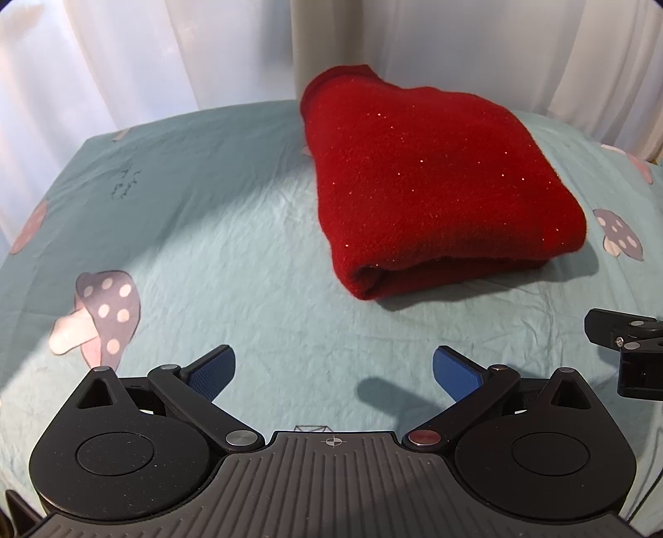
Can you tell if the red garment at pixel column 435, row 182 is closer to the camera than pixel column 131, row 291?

yes

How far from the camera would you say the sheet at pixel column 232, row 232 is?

30.2 centimetres.

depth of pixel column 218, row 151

Looks like 38.9 centimetres.

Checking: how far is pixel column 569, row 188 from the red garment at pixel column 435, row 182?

Close to 28.1 centimetres.

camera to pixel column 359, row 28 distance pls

Somewhere near 38.9 centimetres.

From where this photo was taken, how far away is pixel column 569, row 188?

It's roughly 31.7 centimetres from the lens.

